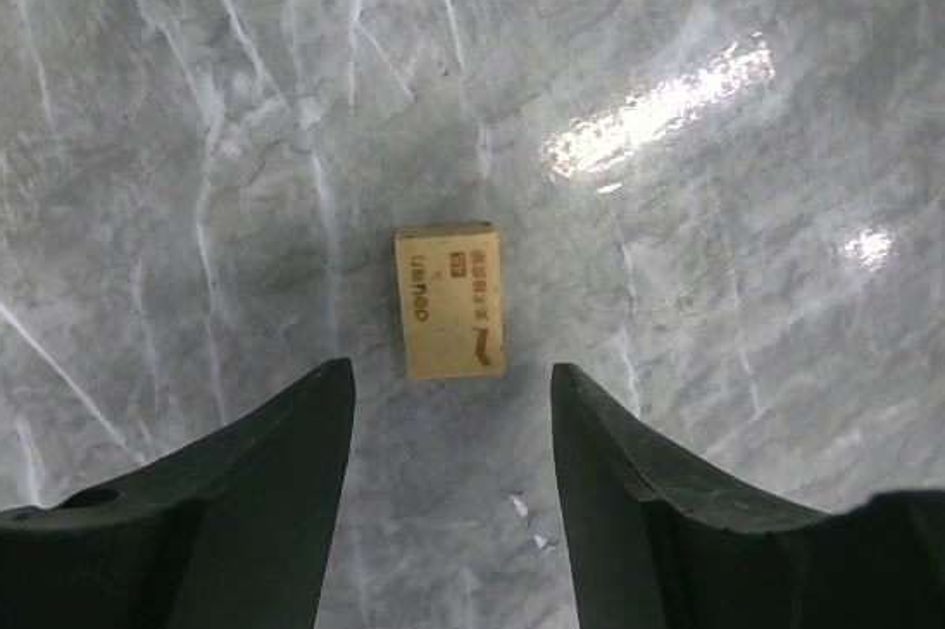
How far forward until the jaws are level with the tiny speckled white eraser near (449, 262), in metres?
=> 0.015 metres
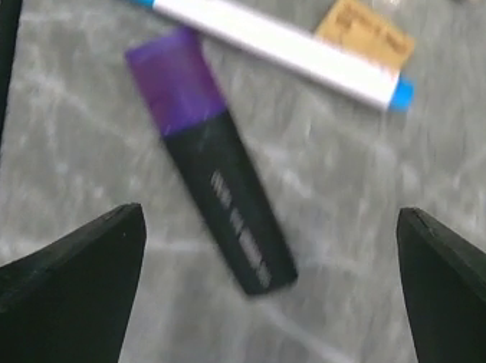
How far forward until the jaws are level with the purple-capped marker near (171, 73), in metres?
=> 0.062 metres
